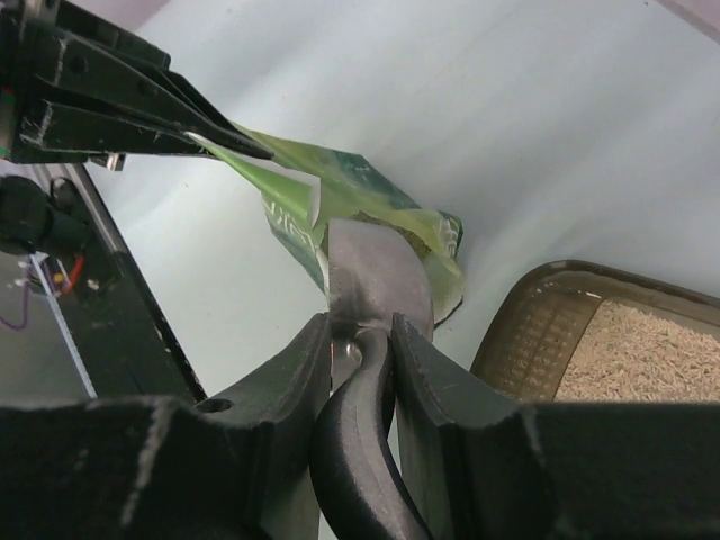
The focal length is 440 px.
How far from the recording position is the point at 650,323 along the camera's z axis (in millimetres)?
424

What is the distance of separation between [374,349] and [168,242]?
21.88 inches

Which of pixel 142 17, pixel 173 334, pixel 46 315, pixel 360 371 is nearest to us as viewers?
pixel 360 371

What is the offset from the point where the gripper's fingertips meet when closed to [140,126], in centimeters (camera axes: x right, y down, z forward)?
(-11.6, -9.3, 7.7)

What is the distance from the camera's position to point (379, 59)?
0.581 metres

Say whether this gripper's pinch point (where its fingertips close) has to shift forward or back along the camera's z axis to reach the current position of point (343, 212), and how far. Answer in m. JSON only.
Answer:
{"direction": "forward", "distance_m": 0.133}

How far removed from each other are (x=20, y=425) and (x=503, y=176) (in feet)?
1.701

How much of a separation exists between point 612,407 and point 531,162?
511 mm

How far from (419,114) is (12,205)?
0.502 m

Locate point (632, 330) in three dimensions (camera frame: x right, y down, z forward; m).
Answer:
(0.262, 0.056, 0.427)

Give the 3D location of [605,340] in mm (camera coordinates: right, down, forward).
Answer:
(238, 66, 431)

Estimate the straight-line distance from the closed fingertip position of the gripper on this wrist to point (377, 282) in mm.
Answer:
18

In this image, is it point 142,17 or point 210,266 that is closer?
point 210,266

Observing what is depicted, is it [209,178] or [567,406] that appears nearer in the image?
[567,406]

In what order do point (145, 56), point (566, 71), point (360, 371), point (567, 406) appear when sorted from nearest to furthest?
point (567, 406) → point (360, 371) → point (145, 56) → point (566, 71)

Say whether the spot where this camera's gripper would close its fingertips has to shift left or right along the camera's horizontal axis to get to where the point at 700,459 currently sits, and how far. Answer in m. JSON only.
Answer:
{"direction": "right", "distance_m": 0.026}

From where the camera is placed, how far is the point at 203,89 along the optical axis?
0.652 m

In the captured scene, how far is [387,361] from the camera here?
0.123 m

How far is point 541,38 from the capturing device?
0.526 meters

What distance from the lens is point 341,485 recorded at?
79 millimetres

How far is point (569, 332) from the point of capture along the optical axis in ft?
1.260

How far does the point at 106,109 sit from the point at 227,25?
54.6cm

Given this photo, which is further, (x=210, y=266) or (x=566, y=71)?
(x=210, y=266)

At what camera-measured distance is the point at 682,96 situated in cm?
46.8

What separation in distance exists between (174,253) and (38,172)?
31.1 centimetres

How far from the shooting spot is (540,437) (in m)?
0.033

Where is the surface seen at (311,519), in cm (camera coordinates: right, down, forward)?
(-1.2, 5.3, 9.5)
